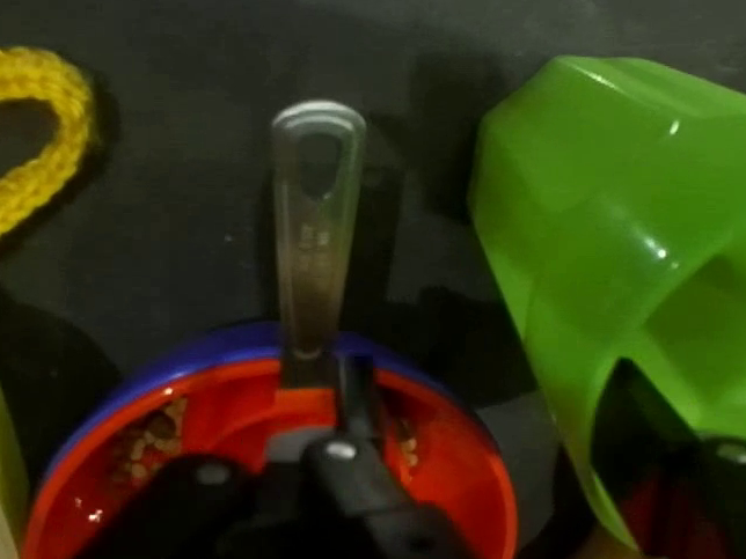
Direction check: does moving the metal handle to the green cup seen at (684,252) mean going left or right in the image?
A: right B: left
A
Is the metal handle narrow enough to fit in a gripper that opens to 3 centimetres?
A: Yes B: No
A
